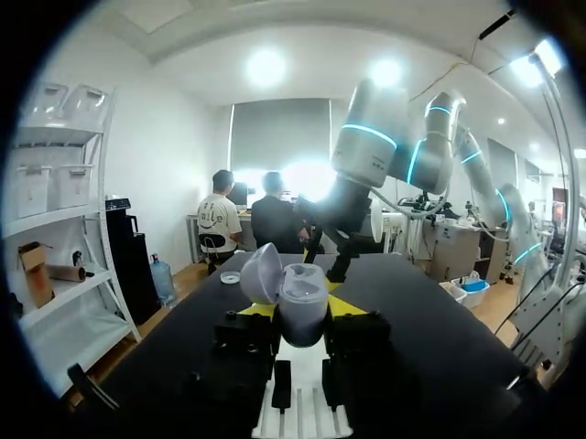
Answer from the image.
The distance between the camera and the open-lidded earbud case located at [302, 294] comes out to 0.089 m.
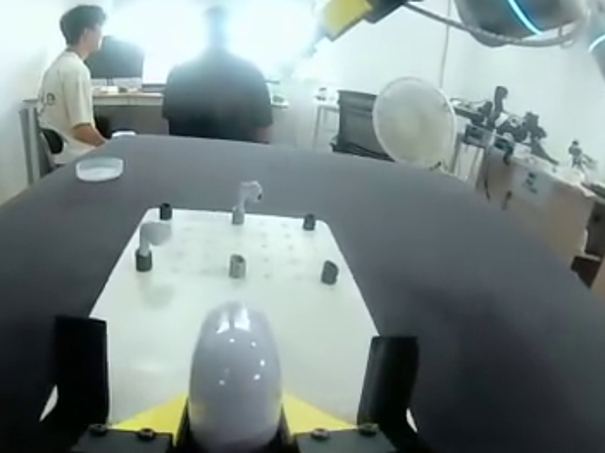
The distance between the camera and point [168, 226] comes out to 0.274 m.
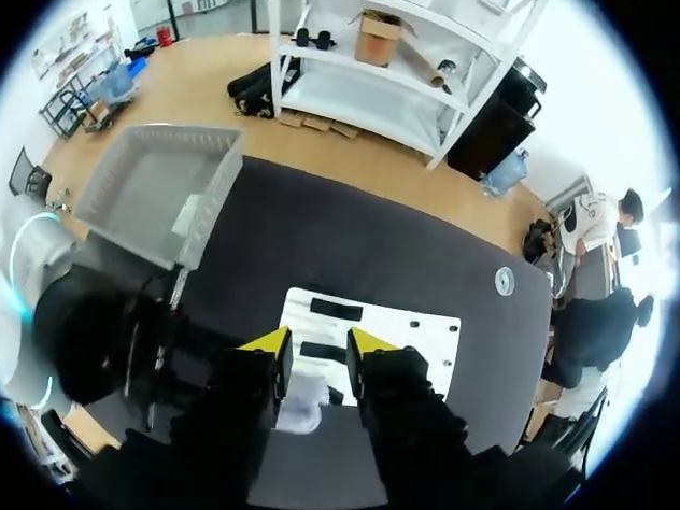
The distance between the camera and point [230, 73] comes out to 1.436 m.
